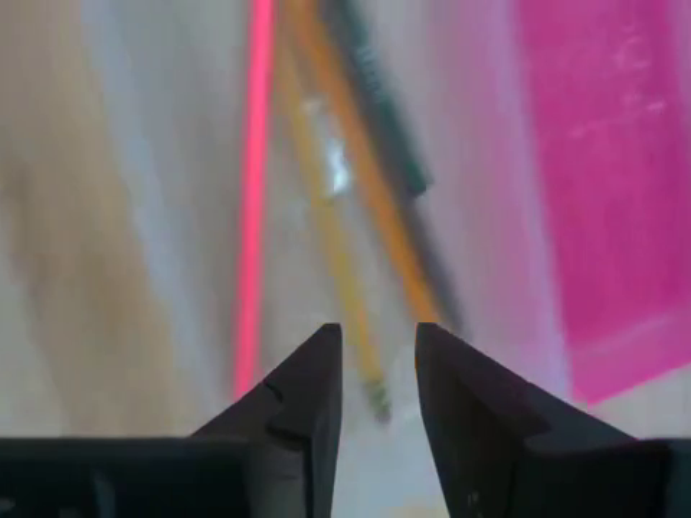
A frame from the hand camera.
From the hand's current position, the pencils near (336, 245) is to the left.
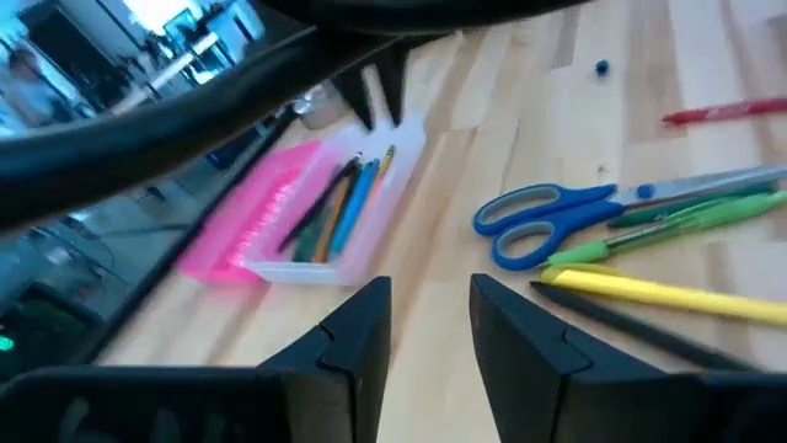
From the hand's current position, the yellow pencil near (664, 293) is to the right.
